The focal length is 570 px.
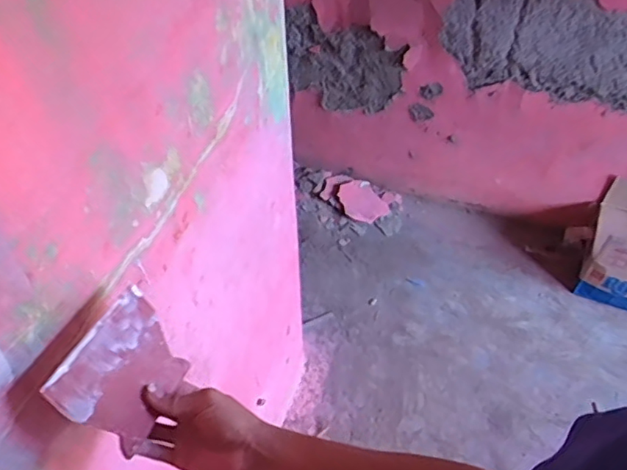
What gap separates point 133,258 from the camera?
1.988ft

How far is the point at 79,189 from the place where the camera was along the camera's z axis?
49.5 cm

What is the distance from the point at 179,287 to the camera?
0.722m

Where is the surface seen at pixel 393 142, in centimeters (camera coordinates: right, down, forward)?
(26.5, -30.5, 187.9)

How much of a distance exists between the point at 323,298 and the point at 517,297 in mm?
609

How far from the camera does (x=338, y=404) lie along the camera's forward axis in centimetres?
150.8

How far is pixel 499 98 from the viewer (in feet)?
5.285

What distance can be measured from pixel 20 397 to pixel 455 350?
133.3 cm

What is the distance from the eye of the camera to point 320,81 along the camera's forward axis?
178.8cm

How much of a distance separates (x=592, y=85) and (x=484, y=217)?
0.573 m

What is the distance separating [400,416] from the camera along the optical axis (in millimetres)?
1490

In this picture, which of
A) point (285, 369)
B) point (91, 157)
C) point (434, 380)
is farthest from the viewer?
point (434, 380)

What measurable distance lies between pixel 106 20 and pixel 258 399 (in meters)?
0.915

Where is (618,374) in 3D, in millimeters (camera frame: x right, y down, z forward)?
(873, 401, 1586)

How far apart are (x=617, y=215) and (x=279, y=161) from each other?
130.3 centimetres

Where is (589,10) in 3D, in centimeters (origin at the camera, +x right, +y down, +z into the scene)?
(69.6, -56.7, 140.1)

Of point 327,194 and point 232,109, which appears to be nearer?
point 232,109

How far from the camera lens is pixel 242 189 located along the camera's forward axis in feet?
2.775

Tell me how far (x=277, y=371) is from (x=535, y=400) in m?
0.741

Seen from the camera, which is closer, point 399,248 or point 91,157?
point 91,157

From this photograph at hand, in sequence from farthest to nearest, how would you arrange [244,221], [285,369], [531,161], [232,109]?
[531,161], [285,369], [244,221], [232,109]

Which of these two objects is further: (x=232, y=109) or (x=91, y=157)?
(x=232, y=109)

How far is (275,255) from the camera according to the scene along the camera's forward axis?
42.83 inches
